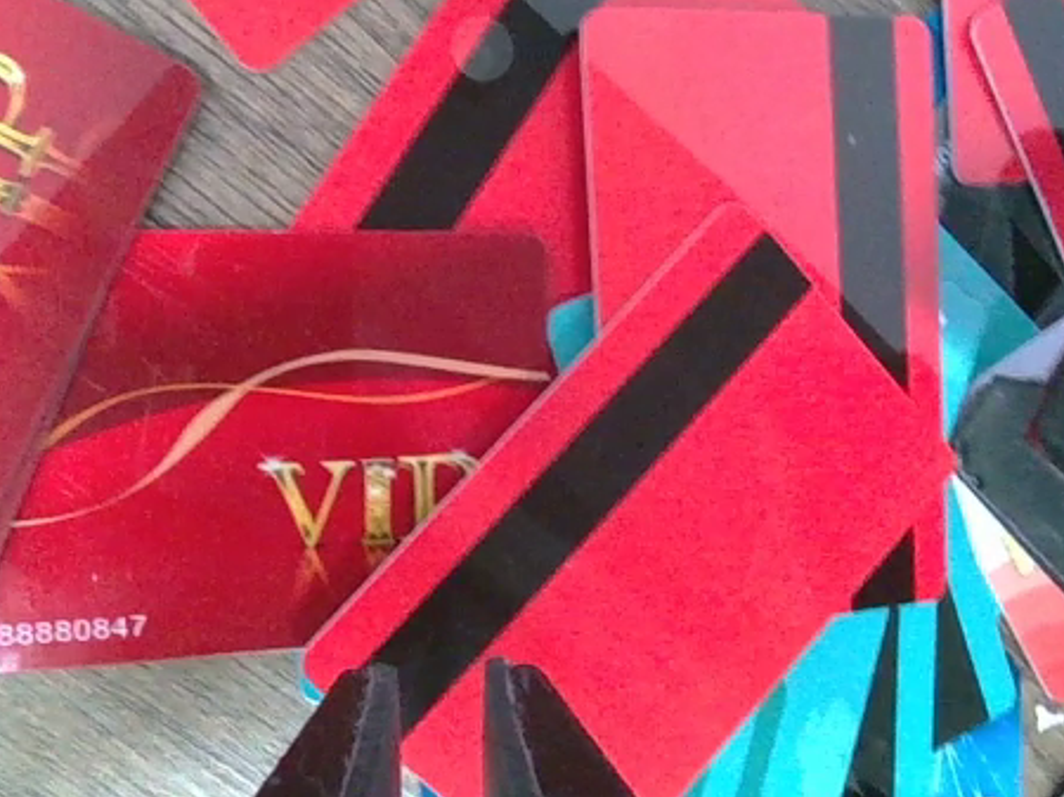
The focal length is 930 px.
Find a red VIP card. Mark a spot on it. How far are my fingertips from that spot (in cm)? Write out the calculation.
Where the fingertips would meet: at (443, 721), depth ≈ 9.5 cm
Red VIP card: at (693, 500), depth ≈ 12.8 cm
Ahead = object depth − fingertip depth = 12.8 − 9.5 = 3.3 cm
Right of the fingertips ≈ 3.5 cm
Down from the fingertips ≈ -1.9 cm
Distance = √(ahead² + right² + down²) = √(3.3² + 3.5² + (-1.9)²) = 5.2 cm
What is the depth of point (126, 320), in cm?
11.4
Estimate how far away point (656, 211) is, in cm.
12.5
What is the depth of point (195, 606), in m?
0.118
